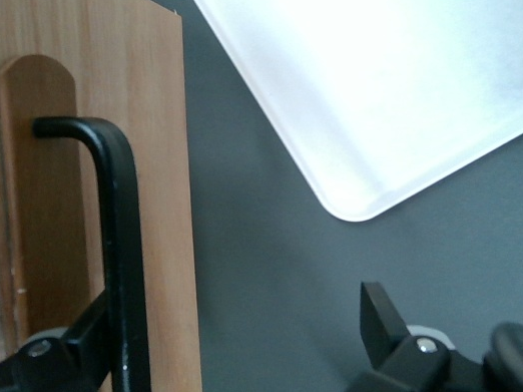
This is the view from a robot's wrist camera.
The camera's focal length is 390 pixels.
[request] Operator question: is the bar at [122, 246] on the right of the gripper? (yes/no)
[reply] no
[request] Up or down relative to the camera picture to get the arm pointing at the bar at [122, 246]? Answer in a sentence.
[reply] From the wrist cam's viewpoint, getting the tool on the bar at [122, 246] means going up.
